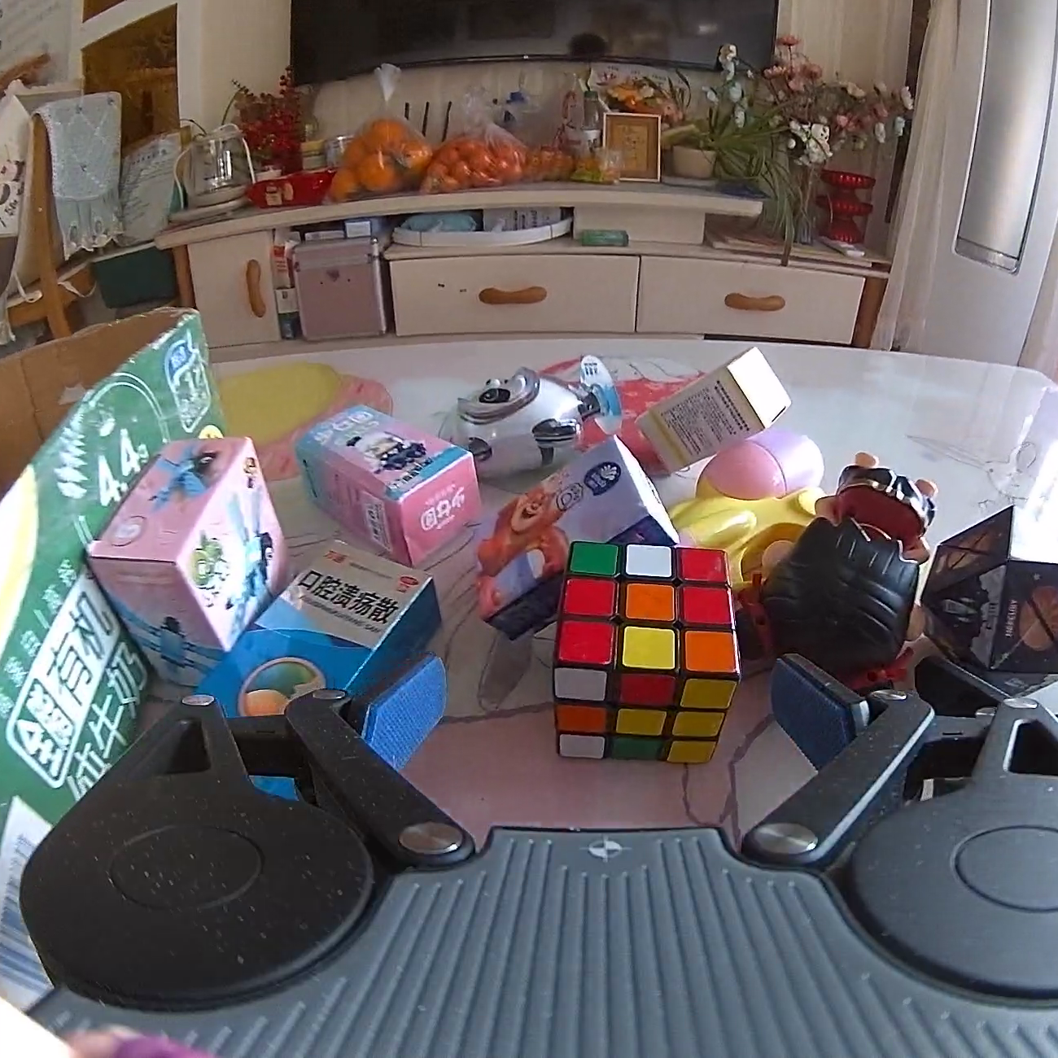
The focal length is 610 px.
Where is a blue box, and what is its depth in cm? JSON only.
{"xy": [336, 627], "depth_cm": 20.5}
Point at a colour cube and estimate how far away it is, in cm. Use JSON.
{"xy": [645, 646], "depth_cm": 17.0}
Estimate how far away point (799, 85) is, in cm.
110.0
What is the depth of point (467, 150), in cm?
100.9
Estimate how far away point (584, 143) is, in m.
1.110
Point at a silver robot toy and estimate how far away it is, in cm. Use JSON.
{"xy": [515, 419], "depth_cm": 29.8}
